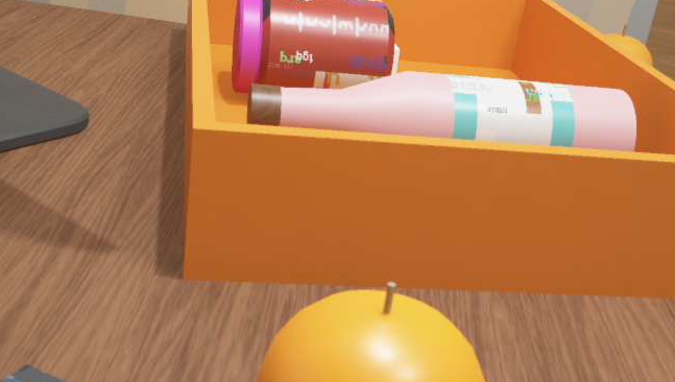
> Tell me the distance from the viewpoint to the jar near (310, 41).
Approximately 0.612 meters.
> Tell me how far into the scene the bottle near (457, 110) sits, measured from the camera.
Approximately 0.522 meters.
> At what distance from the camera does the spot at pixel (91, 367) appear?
Approximately 0.347 meters.
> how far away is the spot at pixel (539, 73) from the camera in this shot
Approximately 0.751 meters.
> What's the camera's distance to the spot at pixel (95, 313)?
Approximately 0.381 meters.
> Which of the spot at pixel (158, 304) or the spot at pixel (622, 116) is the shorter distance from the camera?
The spot at pixel (158, 304).
